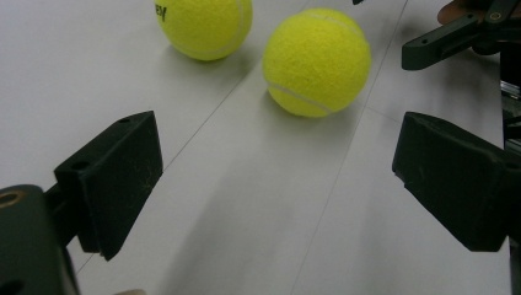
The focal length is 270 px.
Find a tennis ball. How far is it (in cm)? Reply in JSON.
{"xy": [317, 52], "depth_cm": 14.2}
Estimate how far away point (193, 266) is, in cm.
12.9
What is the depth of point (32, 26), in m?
0.201
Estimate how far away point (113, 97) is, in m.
0.176
